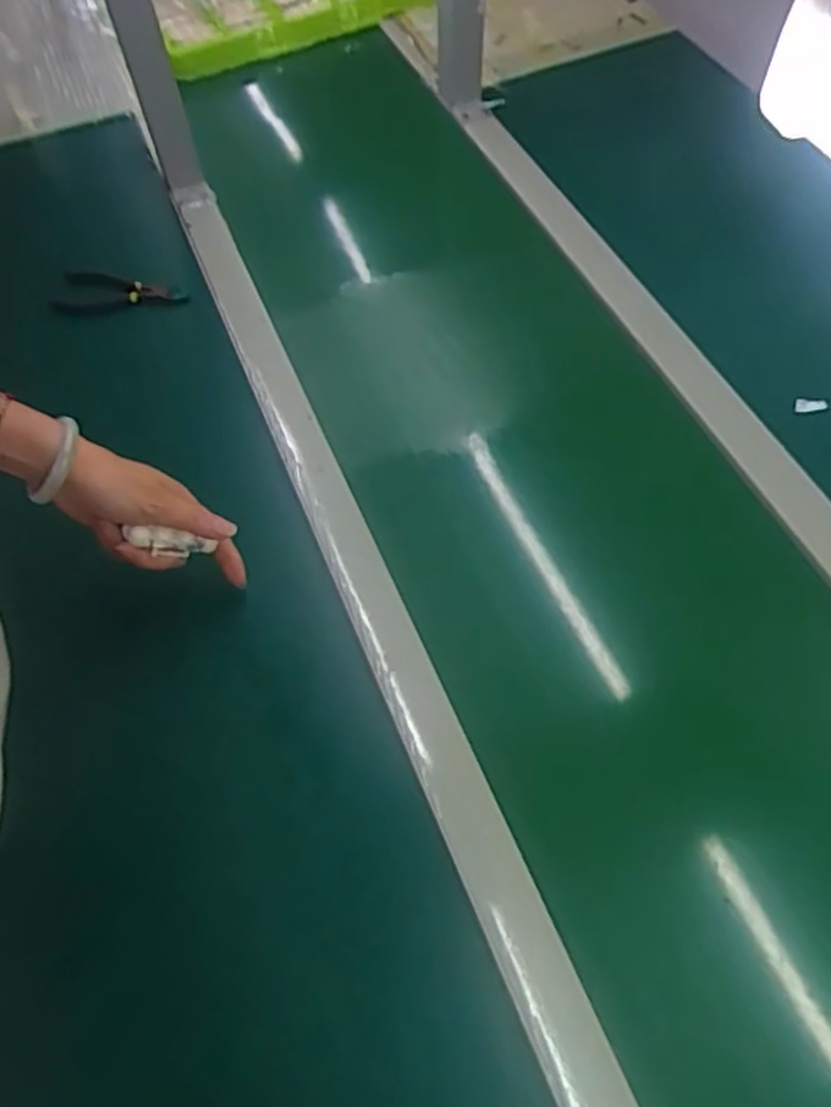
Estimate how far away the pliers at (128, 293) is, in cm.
75.2
